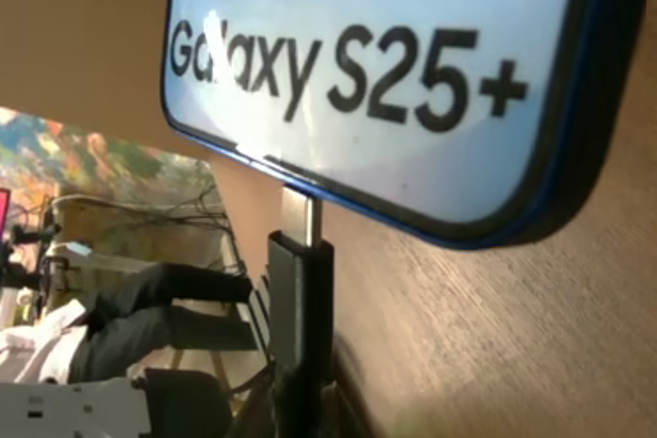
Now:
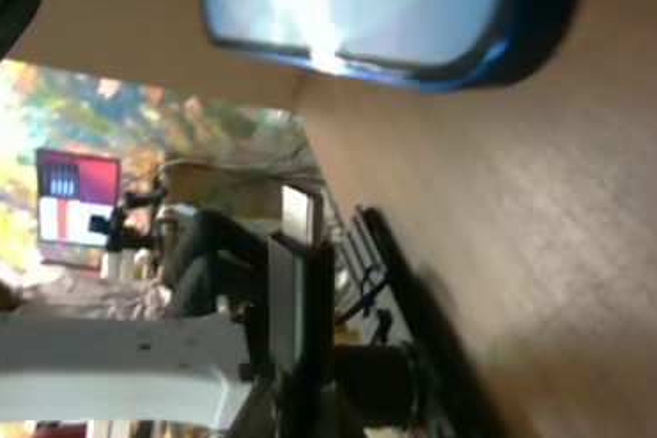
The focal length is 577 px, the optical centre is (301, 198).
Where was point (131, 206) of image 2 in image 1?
[19, 241]
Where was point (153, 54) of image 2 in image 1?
[64, 89]
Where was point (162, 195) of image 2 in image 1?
[53, 232]
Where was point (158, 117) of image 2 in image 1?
[57, 149]
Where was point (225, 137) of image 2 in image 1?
[128, 175]
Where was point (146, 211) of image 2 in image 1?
[34, 248]
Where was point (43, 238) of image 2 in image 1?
out of view
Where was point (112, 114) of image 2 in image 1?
[6, 141]
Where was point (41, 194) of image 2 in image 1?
out of view
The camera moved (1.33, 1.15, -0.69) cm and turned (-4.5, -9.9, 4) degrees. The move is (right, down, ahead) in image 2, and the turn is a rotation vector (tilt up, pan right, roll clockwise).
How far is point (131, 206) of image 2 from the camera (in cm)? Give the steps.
In image 1: (19, 241)
Lens distortion: small
With the camera's turn undone = (19, 241) rotated by (4.5, 9.9, -4) degrees = (137, 209)
Parallax in x = 137 - 131 = 6 px, too small to triangulate
Estimated depth ~ 217.6 cm
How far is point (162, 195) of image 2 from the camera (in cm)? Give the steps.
In image 1: (53, 232)
Lens distortion: small
With the camera's turn undone = (53, 232) rotated by (4.5, 9.9, -4) degrees = (166, 199)
Parallax in x = 166 - 162 = 4 px, too small to triangulate
Estimated depth ~ 220.2 cm
